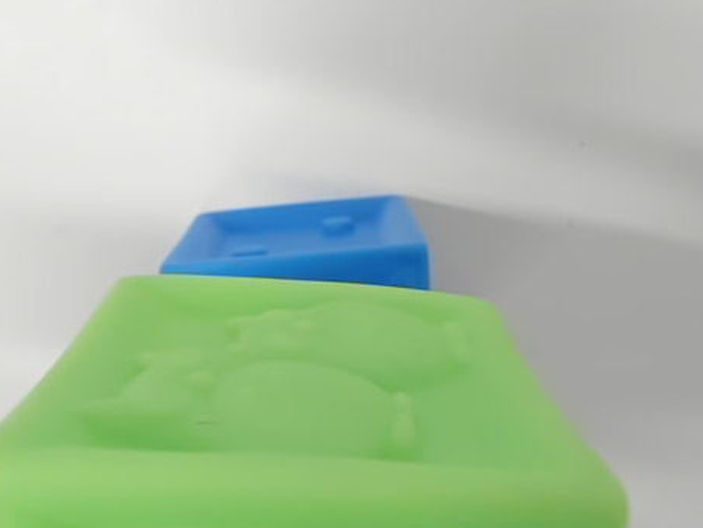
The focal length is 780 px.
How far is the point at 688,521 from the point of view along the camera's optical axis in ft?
0.75

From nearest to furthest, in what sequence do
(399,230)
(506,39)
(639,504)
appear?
(399,230), (506,39), (639,504)

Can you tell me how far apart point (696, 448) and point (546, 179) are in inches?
3.51

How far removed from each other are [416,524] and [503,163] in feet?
0.47

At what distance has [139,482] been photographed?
68mm

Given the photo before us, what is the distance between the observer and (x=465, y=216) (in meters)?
0.20

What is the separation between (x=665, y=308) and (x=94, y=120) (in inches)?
6.13

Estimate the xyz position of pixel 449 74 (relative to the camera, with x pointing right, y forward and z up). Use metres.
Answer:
(0.024, 0.194, 0.046)

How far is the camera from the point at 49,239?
201mm

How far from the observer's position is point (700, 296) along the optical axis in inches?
8.31

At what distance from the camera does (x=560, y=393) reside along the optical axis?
0.712ft

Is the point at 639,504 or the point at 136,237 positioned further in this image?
the point at 639,504

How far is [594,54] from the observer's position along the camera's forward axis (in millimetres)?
194

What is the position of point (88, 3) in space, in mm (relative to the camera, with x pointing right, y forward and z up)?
(-63, 187, 62)

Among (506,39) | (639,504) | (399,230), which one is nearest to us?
(399,230)

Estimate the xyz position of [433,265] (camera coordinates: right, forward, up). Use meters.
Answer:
(0.021, 0.207, 0.000)

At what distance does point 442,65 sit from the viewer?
0.635 feet

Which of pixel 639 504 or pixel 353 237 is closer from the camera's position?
pixel 353 237

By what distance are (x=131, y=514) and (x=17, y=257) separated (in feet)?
0.50

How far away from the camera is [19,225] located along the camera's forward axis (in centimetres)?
20.0

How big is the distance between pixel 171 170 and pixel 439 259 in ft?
0.24
